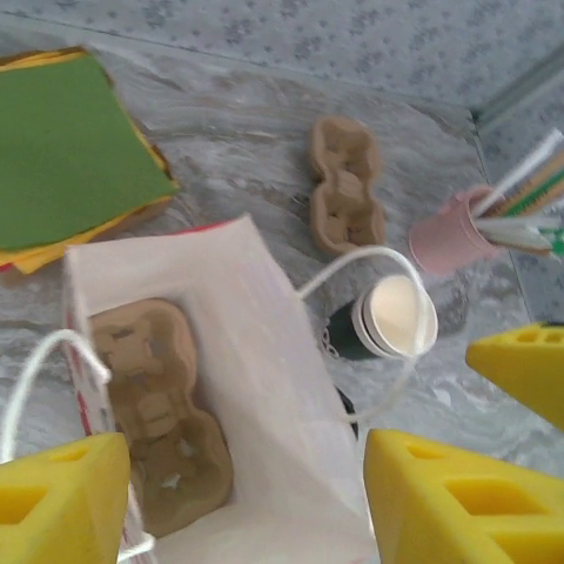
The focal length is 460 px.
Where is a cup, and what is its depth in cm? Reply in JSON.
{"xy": [445, 241], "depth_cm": 64.0}
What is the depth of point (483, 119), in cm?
90.5
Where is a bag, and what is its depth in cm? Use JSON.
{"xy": [296, 508], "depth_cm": 34.2}
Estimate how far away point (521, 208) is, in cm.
62.4
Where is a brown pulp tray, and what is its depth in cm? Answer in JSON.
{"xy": [181, 464], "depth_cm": 46.9}
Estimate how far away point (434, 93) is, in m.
0.851
